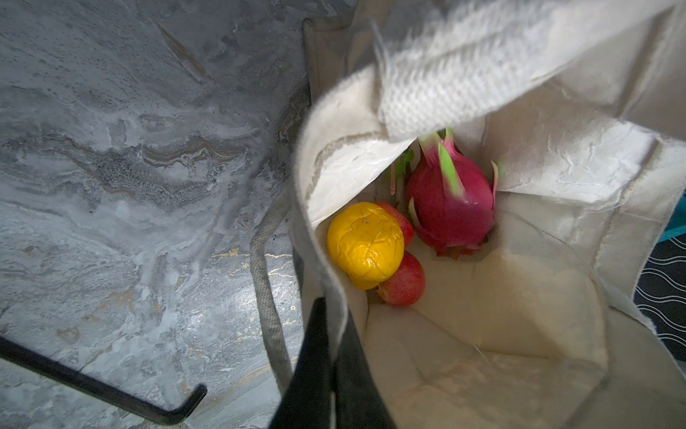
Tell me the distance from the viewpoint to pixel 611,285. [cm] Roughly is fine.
Around 21 centimetres.
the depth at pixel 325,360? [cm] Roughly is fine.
7 centimetres, roughly.
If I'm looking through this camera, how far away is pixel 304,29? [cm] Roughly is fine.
Maybe 23 centimetres.
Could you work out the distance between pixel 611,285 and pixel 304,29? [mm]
I'd say 346 millimetres.
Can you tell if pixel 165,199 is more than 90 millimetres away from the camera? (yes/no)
Yes
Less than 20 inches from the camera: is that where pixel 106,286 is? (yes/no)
Yes
